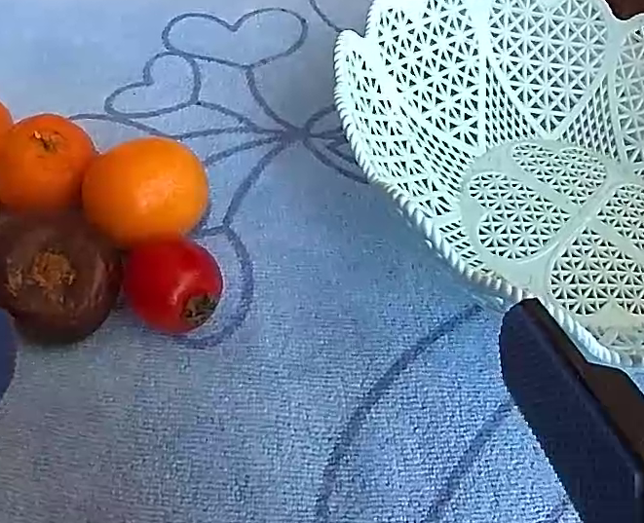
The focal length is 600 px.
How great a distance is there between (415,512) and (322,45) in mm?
233

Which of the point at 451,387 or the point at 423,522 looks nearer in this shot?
the point at 423,522

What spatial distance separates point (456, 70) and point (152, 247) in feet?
0.52

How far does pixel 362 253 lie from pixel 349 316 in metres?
0.03

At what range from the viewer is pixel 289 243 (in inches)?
8.17

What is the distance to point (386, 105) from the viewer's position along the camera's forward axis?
222mm

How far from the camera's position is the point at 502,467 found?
0.521 ft

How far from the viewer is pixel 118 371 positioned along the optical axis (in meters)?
0.17

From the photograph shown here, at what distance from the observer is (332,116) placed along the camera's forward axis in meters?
0.26

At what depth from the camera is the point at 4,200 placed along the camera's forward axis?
18.4 centimetres

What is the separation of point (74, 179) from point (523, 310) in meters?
0.15

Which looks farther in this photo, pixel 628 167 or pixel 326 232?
pixel 628 167

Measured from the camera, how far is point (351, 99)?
0.627ft

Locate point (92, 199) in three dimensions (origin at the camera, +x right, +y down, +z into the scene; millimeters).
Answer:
(-73, -18, 179)

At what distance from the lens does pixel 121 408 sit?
158mm

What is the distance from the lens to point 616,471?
7.4 centimetres

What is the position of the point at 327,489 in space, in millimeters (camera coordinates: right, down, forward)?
(3, 61, 152)

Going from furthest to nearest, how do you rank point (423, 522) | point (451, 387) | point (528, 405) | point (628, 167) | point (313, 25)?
point (313, 25)
point (628, 167)
point (451, 387)
point (423, 522)
point (528, 405)

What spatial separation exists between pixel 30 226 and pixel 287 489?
0.346 feet

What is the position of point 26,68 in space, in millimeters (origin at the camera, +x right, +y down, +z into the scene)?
(-145, -91, 258)

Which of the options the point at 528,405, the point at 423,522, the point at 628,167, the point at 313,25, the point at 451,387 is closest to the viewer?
the point at 528,405

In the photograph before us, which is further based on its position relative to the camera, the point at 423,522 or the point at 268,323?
the point at 268,323

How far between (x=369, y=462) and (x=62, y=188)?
13.0 centimetres
